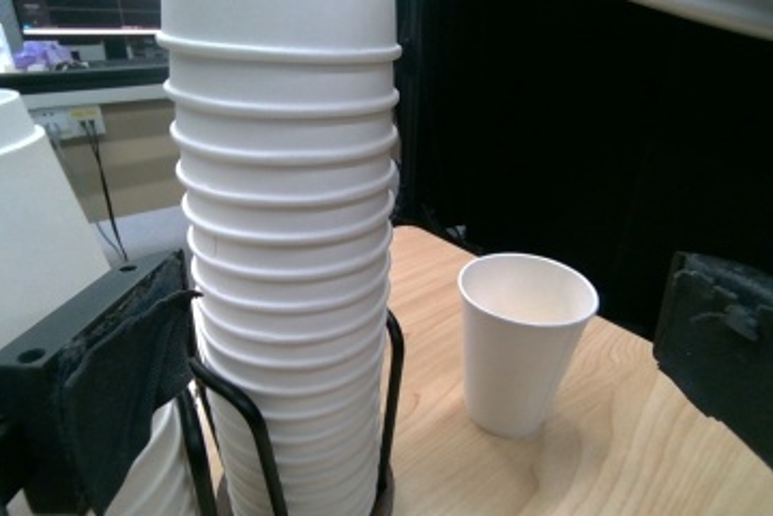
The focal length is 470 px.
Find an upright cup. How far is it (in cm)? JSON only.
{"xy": [522, 340], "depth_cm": 27.7}
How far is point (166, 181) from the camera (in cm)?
151.8
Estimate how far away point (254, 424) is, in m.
0.193
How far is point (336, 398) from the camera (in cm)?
20.5
